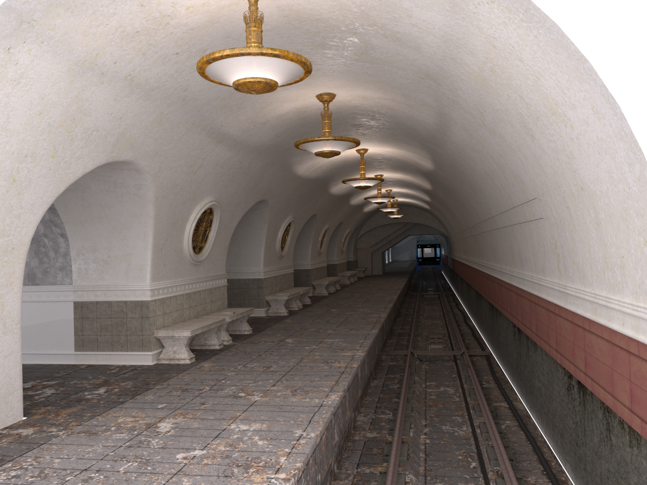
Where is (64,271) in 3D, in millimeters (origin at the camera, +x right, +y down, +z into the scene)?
(-4055, 459, 8760)

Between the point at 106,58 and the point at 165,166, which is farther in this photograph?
the point at 165,166

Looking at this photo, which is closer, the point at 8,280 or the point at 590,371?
the point at 590,371

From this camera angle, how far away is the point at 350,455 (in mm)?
7280

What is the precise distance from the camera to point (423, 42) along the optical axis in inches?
213

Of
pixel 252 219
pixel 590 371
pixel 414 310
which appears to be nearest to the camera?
pixel 590 371

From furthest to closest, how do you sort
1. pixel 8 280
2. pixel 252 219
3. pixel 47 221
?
pixel 252 219 > pixel 47 221 > pixel 8 280

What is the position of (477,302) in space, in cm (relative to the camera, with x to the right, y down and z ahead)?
(490, 190, 1784)

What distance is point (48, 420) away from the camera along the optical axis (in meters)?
5.72

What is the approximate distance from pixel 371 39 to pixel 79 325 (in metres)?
6.17

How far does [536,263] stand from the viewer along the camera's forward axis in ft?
24.1

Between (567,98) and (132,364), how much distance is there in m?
7.10

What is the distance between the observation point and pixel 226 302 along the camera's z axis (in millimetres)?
11706

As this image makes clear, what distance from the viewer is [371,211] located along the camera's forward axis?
30032mm

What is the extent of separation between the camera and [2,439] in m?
5.16

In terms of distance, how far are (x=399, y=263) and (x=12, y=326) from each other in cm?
5439

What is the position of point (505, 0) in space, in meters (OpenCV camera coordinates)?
(1.18, -1.57, 3.64)

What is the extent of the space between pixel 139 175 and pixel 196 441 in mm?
4020

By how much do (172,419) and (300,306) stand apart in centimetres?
1044

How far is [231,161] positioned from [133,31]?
182 inches

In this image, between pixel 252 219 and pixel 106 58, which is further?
pixel 252 219

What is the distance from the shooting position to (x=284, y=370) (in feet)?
25.6

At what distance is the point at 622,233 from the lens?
400cm
